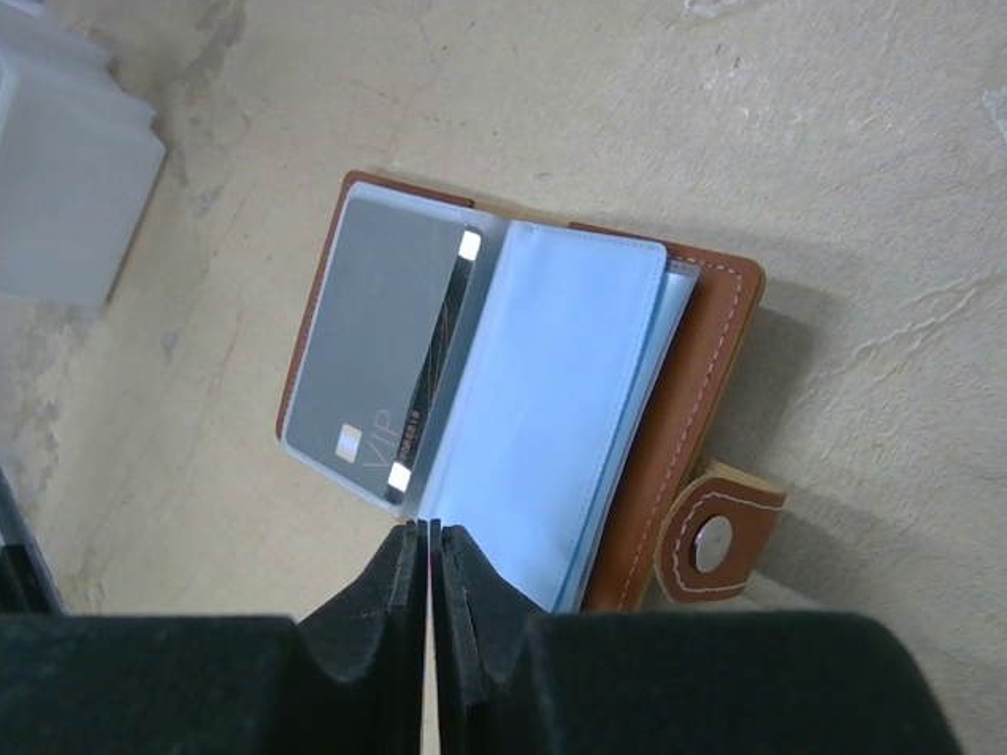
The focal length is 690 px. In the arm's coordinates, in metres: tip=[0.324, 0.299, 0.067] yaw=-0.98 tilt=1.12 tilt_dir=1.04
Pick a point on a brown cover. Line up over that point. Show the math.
Brown cover: at (727, 291)
Where the gripper would land: (514, 501)
Gap right in the image ≈ 0.056 m
Gap up in the image ≈ 0.043 m
Image right, in the arm's axes = (cos(yaw), sin(yaw)) = (cos(-0.98), sin(-0.98)) = (0.557, -0.830)
Image up, in the arm's axes = (-sin(yaw), cos(yaw)) = (0.830, 0.557)
Move = gap right * image right + gap up * image up = 0.056 * (0.557, -0.830) + 0.043 * (0.830, 0.557) = (0.067, -0.023) m
Target = tip + move = (0.324, 0.299) + (0.067, -0.023) = (0.391, 0.276) m
Length of the move = sqrt(0.067^2 + (-0.023)^2) = 0.071 m
Lined up to begin with (within 0.02 m)? 0.071 >= 0.02, so no
